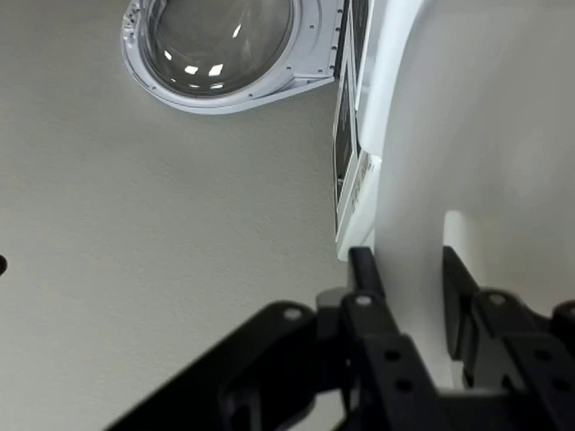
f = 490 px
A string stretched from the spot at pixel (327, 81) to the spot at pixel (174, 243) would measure 55 cm.
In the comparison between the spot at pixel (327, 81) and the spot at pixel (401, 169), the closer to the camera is the spot at pixel (401, 169).
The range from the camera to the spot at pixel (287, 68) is 119 cm.
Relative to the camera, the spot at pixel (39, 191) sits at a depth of 130 cm.
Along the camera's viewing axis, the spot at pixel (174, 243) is 124 cm out.
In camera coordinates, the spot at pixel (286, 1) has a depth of 121 cm.
